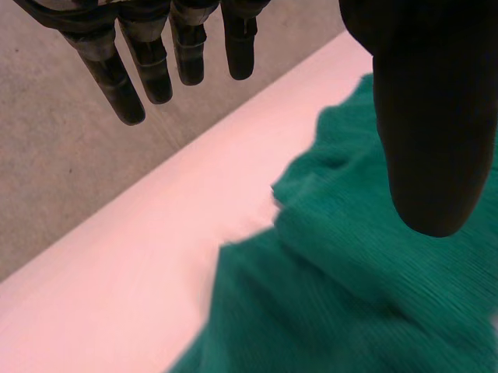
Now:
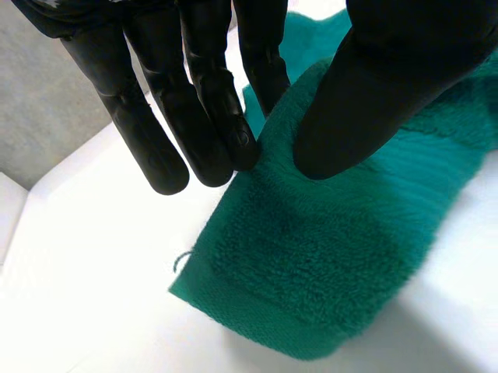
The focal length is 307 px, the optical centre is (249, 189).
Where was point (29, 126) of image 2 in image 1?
out of view
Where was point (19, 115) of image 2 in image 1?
out of view
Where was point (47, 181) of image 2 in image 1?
out of view
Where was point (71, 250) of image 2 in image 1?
out of view
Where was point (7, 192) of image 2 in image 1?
out of view
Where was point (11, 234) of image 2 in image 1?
out of view
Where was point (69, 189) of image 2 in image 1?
out of view
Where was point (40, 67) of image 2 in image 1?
out of view
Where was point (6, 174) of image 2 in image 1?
out of view
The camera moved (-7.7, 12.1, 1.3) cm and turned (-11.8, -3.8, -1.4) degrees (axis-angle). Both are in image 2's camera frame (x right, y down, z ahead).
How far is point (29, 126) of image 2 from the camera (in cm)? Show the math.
Same point in image 1: out of view, so can't triangulate
Depth ≈ 59.5 cm
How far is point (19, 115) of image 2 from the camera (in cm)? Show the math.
Same point in image 1: out of view, so can't triangulate
Depth ≈ 58.1 cm
